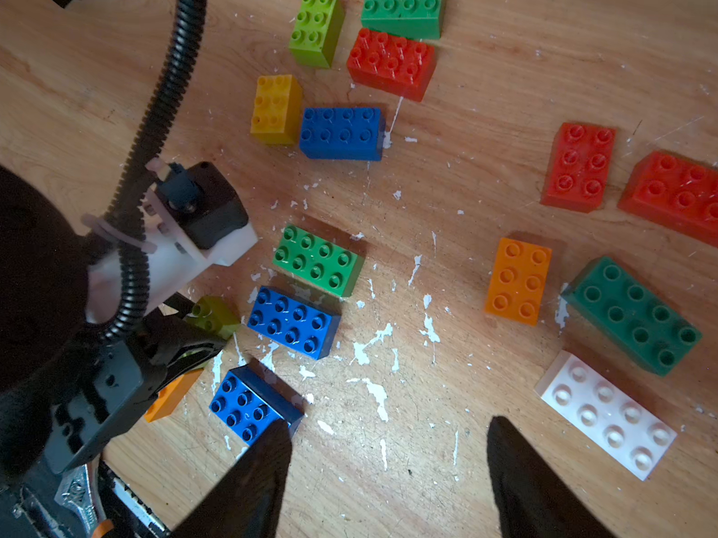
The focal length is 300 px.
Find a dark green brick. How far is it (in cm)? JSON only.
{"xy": [619, 306], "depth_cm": 18.0}
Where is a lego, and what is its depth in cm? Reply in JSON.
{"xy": [697, 200], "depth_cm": 17.9}
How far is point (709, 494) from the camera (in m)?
0.17
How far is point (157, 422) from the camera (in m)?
0.26
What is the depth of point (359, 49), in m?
0.24
